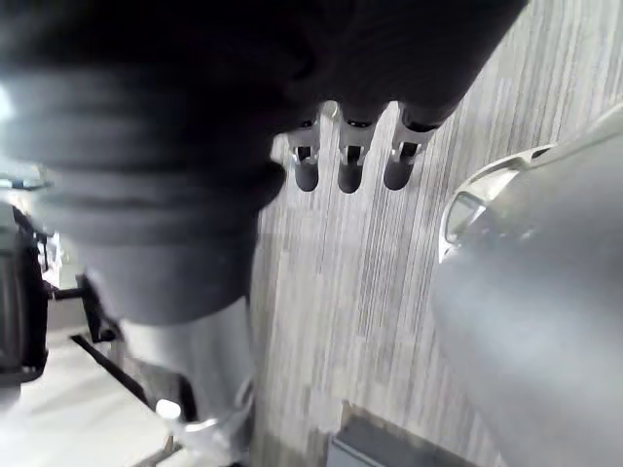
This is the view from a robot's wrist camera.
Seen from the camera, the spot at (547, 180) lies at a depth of 0.139 metres.
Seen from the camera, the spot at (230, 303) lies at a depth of 0.071 metres.
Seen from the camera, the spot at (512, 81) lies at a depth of 0.522 metres.
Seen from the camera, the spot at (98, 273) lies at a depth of 0.061 metres.
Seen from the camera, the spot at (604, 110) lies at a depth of 0.450 metres.
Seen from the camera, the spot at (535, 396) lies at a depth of 0.107 metres.
